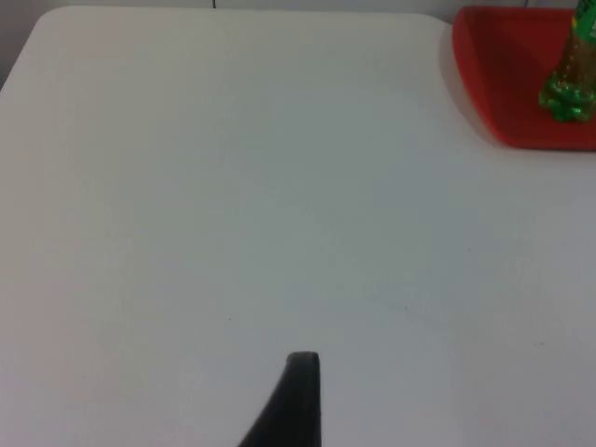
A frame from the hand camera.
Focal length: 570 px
Q: Does this frame include the tray? Format: JSON
A: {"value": true}
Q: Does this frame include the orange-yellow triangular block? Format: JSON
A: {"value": false}
Q: What's the camera's distance to the surface at column 323, row 162 in m? Roughly is fine. Format: JSON
A: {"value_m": 0.57}
